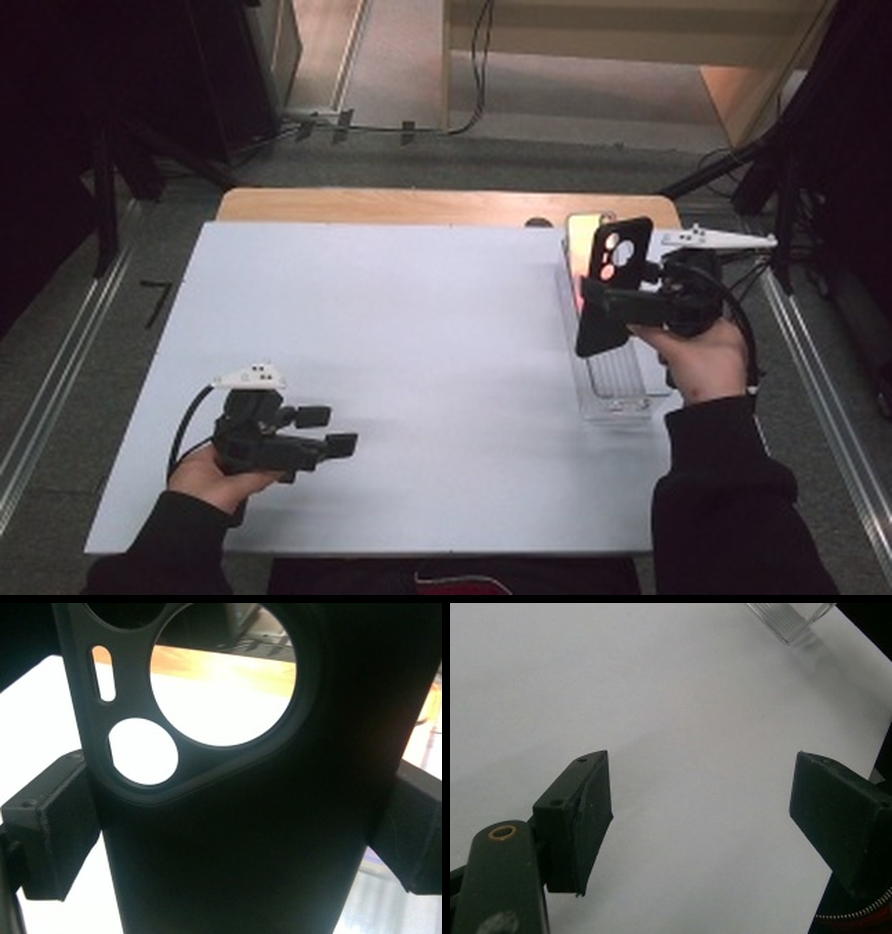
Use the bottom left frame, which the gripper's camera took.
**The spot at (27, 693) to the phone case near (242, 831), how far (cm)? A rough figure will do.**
approx 57 centimetres

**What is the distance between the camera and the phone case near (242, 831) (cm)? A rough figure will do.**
The depth is 8 centimetres.

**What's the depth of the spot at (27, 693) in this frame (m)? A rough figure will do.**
About 0.51 metres from the camera.

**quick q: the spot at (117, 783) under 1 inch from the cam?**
no

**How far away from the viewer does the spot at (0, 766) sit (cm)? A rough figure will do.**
Around 40 centimetres.

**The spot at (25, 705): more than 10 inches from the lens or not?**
yes

